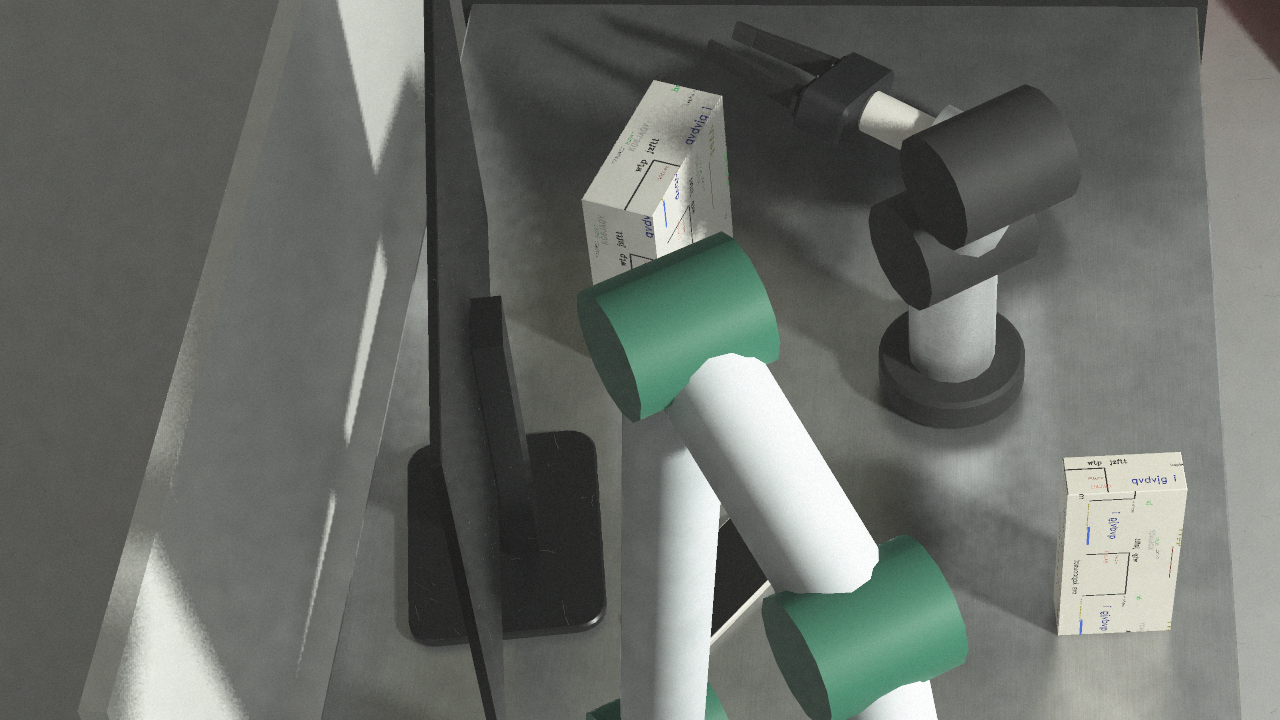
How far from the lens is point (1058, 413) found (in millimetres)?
2337

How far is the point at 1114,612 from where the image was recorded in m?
2.15

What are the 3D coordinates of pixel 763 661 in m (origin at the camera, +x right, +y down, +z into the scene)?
(0.103, 0.252, 2.186)

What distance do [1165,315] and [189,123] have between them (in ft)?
5.42

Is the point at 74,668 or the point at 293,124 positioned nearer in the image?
the point at 293,124

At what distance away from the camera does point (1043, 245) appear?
2.47 m

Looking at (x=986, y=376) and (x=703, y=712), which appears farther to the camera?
(x=986, y=376)

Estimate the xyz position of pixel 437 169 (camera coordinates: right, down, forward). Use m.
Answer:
(-0.150, -0.141, 1.939)

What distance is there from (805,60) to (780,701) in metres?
0.69

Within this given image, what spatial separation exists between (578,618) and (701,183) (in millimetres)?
409

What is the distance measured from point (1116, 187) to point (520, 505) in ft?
2.29

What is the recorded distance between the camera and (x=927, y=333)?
7.510ft

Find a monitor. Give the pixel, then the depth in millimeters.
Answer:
(487, 434), 2158 millimeters

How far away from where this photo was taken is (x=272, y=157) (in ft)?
6.97

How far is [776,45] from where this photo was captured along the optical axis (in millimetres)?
2553

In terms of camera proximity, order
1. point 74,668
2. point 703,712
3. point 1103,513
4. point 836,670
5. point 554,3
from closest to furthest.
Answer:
point 836,670 < point 703,712 < point 1103,513 < point 554,3 < point 74,668

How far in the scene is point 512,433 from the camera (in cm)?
214.6

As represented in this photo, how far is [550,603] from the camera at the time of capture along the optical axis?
2.23 m
